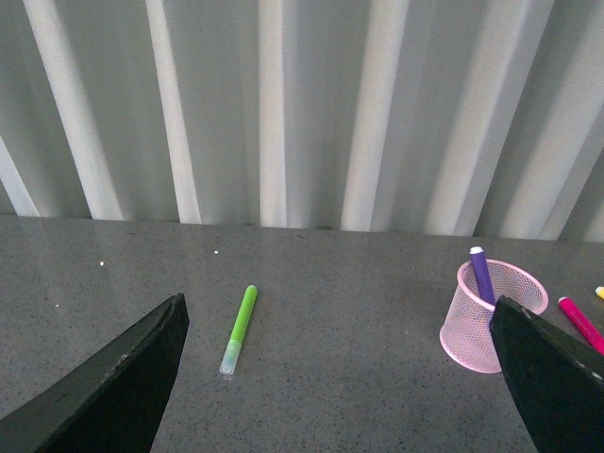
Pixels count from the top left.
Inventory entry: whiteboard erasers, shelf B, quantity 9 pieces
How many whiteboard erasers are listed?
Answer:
The entry lists 9 whiteboard erasers.
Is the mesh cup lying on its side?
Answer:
No, it's standing upright.
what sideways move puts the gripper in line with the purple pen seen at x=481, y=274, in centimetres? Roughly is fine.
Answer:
19 centimetres to the right, more or less.
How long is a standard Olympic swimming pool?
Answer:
50 metres
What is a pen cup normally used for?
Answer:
It is used for keeping pens and markers upright and tidy.
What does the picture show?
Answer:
A dark speckled surface with a green marker, a pink mesh cup holding a purple marker, and a pink marker beside it, in front of a pale curtain, with dark gripper fingers at the edges.
